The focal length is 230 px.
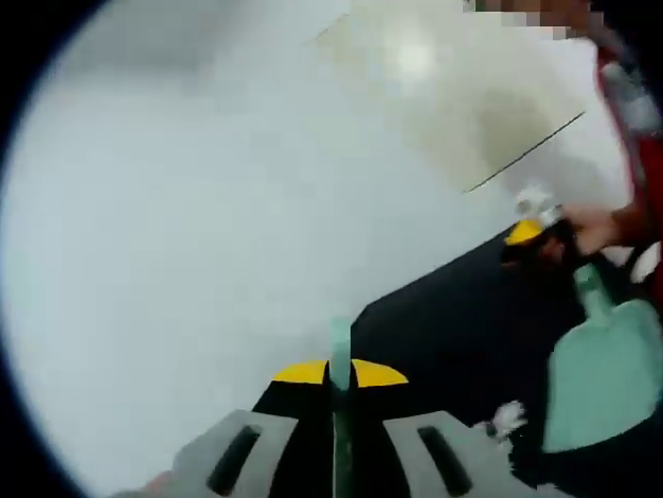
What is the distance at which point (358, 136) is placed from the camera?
0.63 meters

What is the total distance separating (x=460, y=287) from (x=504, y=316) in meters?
0.19

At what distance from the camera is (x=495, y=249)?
18.25 inches

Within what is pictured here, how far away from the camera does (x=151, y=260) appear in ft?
1.32

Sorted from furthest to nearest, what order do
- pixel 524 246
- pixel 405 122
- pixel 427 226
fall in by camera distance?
pixel 427 226 → pixel 405 122 → pixel 524 246

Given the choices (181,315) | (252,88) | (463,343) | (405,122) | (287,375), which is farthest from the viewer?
(252,88)

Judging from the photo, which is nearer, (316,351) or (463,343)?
(463,343)

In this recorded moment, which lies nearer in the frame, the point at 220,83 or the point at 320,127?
the point at 320,127

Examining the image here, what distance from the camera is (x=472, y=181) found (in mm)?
515

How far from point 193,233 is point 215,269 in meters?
0.12

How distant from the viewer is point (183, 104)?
68.4 cm

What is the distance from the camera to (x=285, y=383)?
0.08 meters

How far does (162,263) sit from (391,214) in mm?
654

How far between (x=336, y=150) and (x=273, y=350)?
0.62m

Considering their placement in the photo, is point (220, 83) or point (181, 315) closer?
point (181, 315)

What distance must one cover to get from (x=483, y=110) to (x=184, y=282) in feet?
2.92

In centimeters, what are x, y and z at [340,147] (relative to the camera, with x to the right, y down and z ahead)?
(2.6, -32.6, 67.1)

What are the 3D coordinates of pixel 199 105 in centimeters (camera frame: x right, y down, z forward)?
(-62.3, -67.3, 75.1)

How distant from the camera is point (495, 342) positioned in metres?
0.23

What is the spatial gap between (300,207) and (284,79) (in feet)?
1.70

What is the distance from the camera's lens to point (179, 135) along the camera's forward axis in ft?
2.00

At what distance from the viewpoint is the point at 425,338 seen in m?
0.38

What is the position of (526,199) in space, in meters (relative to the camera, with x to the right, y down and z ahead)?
(0.325, -0.087, 0.261)
